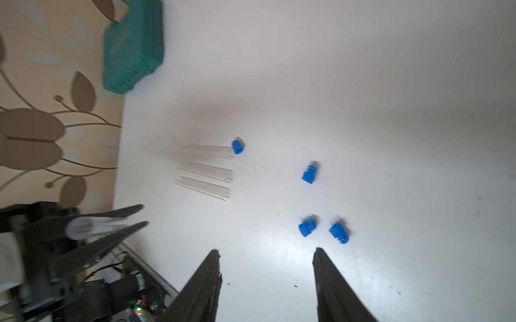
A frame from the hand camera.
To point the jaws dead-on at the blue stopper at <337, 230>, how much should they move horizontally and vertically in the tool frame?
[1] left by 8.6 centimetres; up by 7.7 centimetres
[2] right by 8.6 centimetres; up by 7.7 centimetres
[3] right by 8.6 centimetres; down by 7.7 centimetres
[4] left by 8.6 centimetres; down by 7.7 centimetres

3

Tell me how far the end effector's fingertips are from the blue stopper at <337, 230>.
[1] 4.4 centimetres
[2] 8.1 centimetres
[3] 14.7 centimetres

3

